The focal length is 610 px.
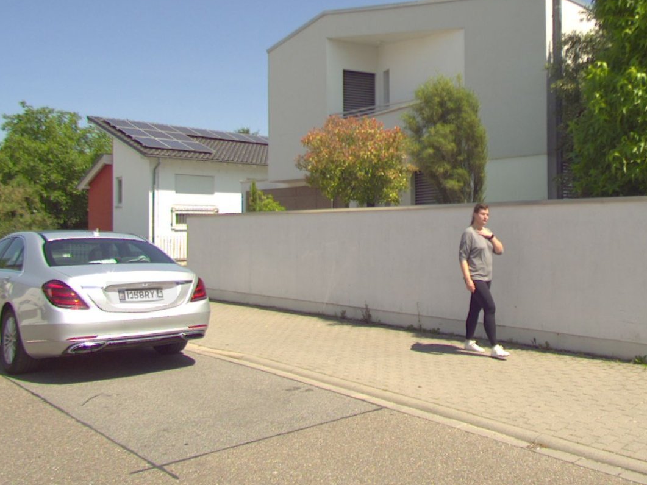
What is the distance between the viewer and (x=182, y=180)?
84.9 ft

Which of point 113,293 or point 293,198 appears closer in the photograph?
point 113,293

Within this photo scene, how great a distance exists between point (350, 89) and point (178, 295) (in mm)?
12322

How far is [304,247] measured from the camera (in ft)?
35.2

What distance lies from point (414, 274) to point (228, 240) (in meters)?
5.08

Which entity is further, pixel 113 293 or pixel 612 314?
pixel 612 314

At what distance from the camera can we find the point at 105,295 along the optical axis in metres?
5.58

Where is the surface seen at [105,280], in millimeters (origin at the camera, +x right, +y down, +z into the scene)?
(-1955, 329, 5831)

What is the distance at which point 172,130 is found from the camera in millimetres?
30414

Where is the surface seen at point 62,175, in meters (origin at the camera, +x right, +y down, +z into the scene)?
(-17.73, -4.51, 43.99)

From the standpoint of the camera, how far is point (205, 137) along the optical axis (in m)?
30.7

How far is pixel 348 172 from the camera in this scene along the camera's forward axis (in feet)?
38.7

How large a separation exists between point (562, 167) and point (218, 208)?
17942 mm

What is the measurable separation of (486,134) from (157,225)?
19016 mm

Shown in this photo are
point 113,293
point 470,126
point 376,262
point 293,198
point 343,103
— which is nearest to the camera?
point 113,293

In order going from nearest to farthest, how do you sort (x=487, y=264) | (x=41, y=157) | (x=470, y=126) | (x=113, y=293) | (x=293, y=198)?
(x=113, y=293)
(x=487, y=264)
(x=470, y=126)
(x=293, y=198)
(x=41, y=157)

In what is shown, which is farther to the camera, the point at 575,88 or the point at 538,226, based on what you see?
the point at 575,88

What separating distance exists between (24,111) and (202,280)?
44096 millimetres

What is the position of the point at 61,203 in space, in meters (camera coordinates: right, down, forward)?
(-17.28, -2.61, 42.81)

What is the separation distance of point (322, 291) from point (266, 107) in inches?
384

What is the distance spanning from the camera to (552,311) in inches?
275

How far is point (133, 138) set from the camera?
88.1 ft

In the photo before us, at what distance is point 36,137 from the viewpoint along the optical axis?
45861mm
